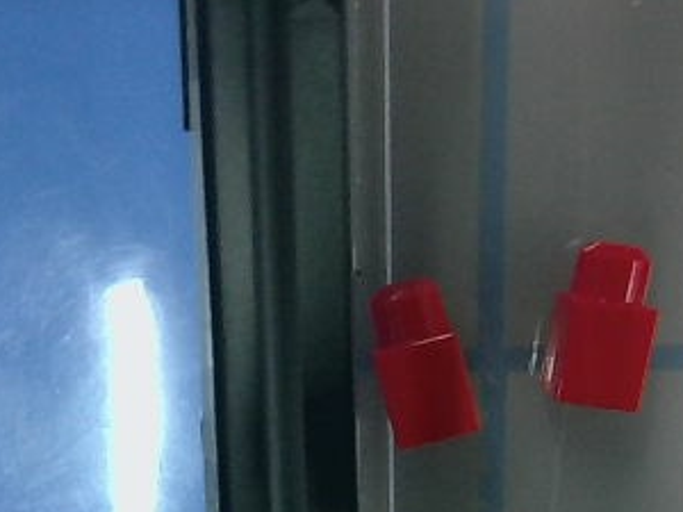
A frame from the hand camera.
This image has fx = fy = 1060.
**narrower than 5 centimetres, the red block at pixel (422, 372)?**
yes

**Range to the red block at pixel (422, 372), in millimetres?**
377 millimetres

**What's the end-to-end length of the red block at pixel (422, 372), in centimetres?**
5.9 centimetres

